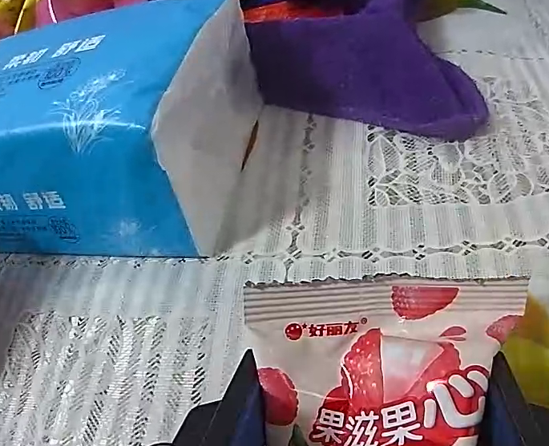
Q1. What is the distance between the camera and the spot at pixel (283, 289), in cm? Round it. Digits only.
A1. 11

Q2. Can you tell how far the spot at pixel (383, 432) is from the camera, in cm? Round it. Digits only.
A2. 9

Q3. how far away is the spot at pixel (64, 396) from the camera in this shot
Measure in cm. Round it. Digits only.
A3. 14

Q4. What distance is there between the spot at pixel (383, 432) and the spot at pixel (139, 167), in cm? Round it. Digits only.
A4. 9

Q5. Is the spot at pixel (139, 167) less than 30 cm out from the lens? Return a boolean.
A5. true

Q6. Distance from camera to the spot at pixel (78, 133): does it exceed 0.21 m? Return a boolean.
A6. false

